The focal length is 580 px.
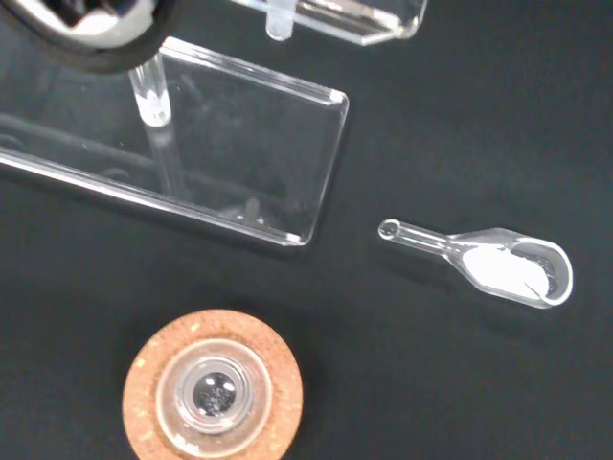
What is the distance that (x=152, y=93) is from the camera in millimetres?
288

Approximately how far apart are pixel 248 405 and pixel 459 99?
0.216 m

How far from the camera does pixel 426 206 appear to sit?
32.9 centimetres

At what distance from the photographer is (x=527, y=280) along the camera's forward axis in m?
0.318

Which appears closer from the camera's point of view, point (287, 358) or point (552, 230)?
point (287, 358)

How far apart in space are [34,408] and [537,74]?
33.5 centimetres

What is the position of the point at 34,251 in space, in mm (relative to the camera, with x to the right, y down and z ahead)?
(-136, 10, 293)

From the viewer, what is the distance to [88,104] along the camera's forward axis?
317mm

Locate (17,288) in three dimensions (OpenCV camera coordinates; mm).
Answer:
(-141, 28, 286)

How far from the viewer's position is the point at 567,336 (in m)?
0.319

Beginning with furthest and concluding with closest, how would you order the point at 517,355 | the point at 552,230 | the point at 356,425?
the point at 552,230 → the point at 517,355 → the point at 356,425

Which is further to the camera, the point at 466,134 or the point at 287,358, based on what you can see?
the point at 466,134

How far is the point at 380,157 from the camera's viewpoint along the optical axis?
33.4cm

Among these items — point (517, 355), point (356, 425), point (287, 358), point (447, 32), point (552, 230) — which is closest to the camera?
point (287, 358)

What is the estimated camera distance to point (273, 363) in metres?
0.267

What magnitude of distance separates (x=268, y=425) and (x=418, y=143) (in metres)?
0.178

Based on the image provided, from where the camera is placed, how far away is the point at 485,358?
30.9 cm

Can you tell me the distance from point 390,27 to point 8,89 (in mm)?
244

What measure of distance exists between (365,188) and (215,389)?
0.136m

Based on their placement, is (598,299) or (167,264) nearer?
(167,264)

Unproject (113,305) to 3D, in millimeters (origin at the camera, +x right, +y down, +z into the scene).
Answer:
(-97, 37, 290)

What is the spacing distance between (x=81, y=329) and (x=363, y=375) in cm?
14.0

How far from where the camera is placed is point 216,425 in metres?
0.259
